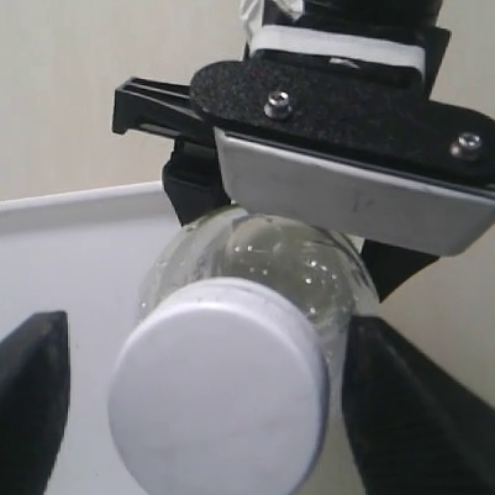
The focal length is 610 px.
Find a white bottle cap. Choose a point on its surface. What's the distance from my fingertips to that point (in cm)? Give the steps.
Where the fingertips would meet: at (214, 359), depth ~ 12.0 cm
White bottle cap: at (221, 385), depth ~ 10.9 cm
Forward = object depth - fingertip depth = 10.9 - 12.0 = -1.1 cm
Right of the fingertips ~ 0.1 cm
Down from the fingertips ~ 0.2 cm
Straight-line distance = sqrt(forward**2 + right**2 + down**2) = sqrt((-1.1)**2 + 0.1**2 + 0.2**2) = 1.1 cm
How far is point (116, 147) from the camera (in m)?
0.370
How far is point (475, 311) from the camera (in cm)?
31.1
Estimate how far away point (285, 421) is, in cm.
10.6
